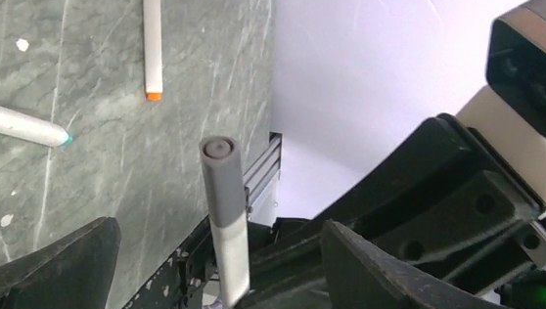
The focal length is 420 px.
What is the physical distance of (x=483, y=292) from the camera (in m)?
0.192

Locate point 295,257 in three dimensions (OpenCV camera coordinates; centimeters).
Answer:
(1.0, 4.5, 18.4)

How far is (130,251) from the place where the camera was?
1.130ft

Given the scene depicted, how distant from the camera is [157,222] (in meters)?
0.383

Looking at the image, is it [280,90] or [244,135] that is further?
[280,90]

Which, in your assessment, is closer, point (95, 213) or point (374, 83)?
point (95, 213)

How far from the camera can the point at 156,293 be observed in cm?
39.8

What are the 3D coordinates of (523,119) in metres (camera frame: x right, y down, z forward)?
(0.105, -0.014, 0.188)

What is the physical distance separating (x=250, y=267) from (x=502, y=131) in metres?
0.125

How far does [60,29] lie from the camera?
0.780 ft

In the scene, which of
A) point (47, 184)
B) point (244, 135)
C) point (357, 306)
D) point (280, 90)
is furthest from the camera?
point (280, 90)

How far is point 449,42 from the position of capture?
0.652 metres

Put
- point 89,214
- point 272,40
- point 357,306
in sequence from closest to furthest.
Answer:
1. point 357,306
2. point 89,214
3. point 272,40

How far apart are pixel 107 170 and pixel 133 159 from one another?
0.033 meters

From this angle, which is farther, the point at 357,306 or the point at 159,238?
the point at 159,238

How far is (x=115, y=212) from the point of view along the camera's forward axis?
0.318 meters

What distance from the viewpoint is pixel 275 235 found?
505 millimetres

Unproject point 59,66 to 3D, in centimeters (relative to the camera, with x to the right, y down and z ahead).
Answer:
(-12.6, -5.2, 24.0)

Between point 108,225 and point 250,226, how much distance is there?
385 mm

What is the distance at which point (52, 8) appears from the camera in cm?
23.0

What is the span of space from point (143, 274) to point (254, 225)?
17.5 cm

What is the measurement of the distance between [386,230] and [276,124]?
59.3 centimetres

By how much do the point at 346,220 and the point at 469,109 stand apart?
0.079 m
